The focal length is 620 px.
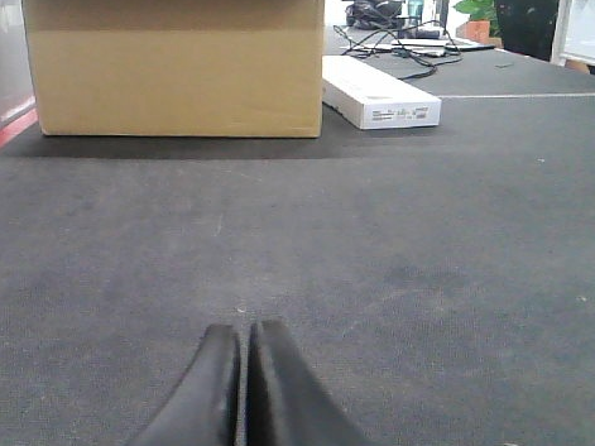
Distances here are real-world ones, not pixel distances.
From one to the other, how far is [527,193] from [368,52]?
4.580 feet

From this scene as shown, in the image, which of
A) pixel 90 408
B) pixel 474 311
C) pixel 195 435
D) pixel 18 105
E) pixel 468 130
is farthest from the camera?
pixel 18 105

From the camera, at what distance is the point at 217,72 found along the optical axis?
95.2 centimetres

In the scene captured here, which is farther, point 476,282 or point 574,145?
point 574,145

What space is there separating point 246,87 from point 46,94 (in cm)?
31.8

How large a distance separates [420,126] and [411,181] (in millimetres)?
304

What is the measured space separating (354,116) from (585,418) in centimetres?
76.6

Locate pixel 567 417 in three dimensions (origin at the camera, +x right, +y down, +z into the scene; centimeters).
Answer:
(16.1, 11.6, 39.3)

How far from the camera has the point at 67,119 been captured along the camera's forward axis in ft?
3.192

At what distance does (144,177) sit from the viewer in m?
0.808

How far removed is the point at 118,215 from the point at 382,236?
0.943 feet

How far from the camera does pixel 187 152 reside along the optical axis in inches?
36.31

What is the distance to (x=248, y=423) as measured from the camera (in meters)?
0.123

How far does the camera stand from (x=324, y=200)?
2.417 ft

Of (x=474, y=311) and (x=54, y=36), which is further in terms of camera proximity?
(x=54, y=36)

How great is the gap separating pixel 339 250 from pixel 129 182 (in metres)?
0.321

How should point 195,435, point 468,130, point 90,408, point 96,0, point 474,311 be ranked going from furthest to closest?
point 468,130, point 96,0, point 474,311, point 90,408, point 195,435

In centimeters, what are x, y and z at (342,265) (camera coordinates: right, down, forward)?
(4.2, 3.9, 57.6)

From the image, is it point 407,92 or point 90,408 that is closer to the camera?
point 90,408

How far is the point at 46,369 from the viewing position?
16.31 inches

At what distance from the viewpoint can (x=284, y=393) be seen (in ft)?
0.294

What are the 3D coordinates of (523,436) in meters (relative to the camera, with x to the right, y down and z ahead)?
(0.129, 0.123, 0.375)

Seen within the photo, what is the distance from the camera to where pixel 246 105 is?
977mm
